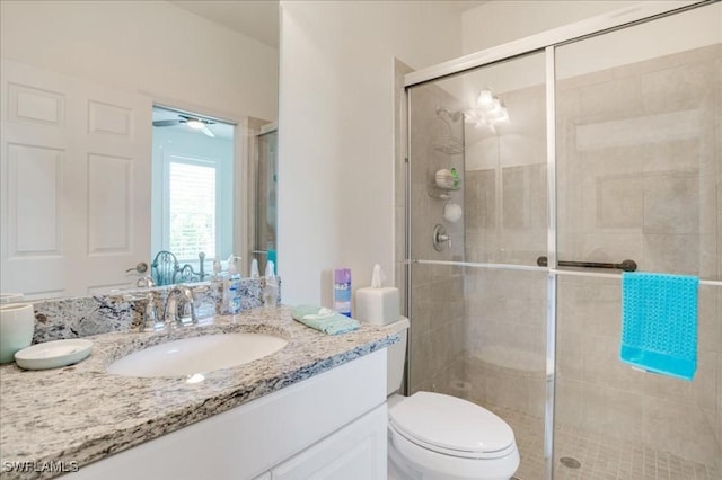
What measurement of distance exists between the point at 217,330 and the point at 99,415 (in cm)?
50

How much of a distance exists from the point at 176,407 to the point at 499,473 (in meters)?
1.06

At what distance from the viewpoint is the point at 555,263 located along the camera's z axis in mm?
1702

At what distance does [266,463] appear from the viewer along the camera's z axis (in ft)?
2.36

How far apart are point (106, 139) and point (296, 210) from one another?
64 cm

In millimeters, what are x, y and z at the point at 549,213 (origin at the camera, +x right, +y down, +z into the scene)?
(860, -121, 1733)

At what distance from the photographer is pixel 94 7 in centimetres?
98

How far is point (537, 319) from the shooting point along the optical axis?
2.10 metres

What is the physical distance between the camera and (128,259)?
105 cm

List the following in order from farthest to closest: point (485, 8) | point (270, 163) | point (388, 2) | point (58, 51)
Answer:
point (485, 8)
point (388, 2)
point (270, 163)
point (58, 51)

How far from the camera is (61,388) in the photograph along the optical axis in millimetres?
647

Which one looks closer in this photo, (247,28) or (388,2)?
(247,28)

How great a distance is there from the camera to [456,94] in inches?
81.4

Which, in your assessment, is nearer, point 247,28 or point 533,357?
point 247,28

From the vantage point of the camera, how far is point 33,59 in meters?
0.88

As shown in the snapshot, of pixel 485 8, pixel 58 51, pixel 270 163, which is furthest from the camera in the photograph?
pixel 485 8

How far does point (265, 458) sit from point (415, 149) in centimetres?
170

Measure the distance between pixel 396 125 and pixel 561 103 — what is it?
0.81 metres

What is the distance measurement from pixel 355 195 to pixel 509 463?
1162 mm

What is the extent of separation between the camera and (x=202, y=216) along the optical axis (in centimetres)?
120

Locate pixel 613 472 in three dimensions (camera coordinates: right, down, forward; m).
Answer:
(1.19, 1.10, 1.80)

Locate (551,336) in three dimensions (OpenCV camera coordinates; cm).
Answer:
(89, 45, 179)

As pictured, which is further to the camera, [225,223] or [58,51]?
[225,223]
